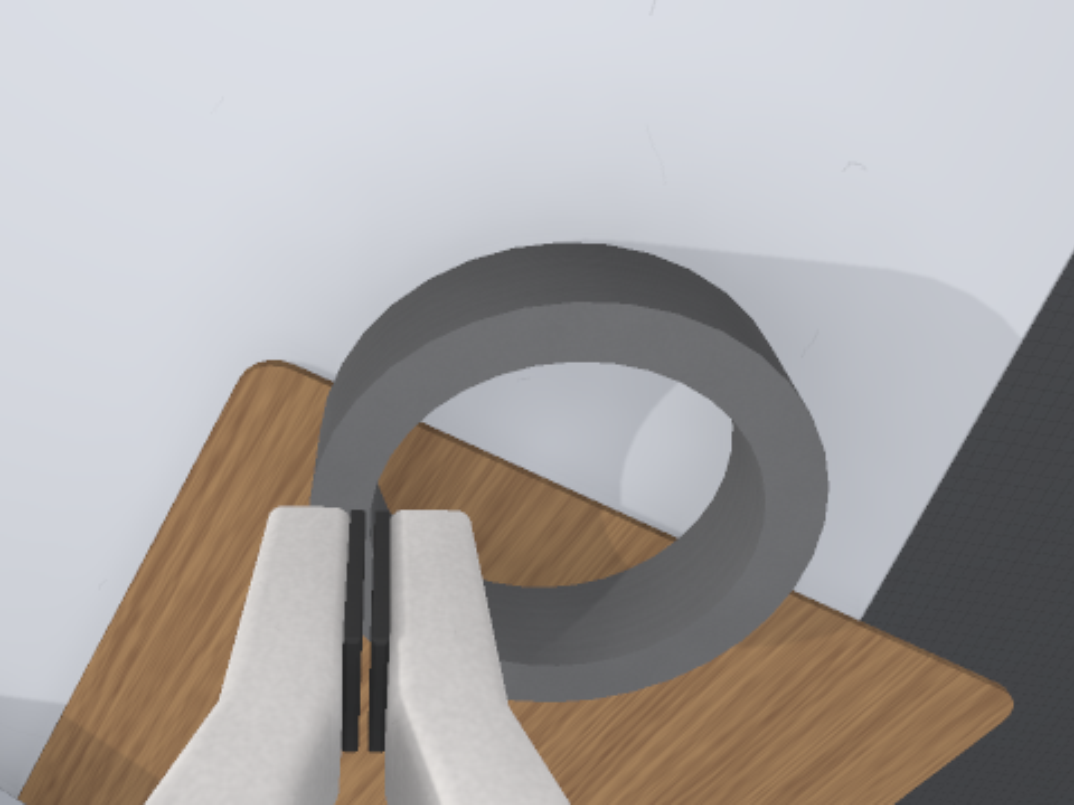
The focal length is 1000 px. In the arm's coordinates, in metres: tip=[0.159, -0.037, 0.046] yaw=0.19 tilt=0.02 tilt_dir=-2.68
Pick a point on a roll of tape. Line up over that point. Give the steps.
Roll of tape: at (618, 325)
Where the gripper would land: (386, 273)
Gap right in the image ~ 0.040 m
Gap up in the image ~ 0.005 m (measured in the arm's xy plane; from this camera angle, the point appears below the landing spot)
Image right, in the arm's axes = (cos(yaw), sin(yaw)) = (cos(0.19), sin(0.19)) = (0.982, 0.189)
Image up, in the arm's axes = (-sin(yaw), cos(yaw)) = (-0.189, 0.982)
Move = gap right * image right + gap up * image up = 0.040 * (0.982, 0.189) + 0.005 * (-0.189, 0.982) = (0.038, 0.012) m
New position = tip + move = (0.159, -0.037) + (0.038, 0.012) = (0.197, -0.025) m
Distance to move = sqrt(0.038**2 + 0.012**2) = 0.040 m
Lined up already (within 0.02 m)? 0.040 >= 0.02, so no
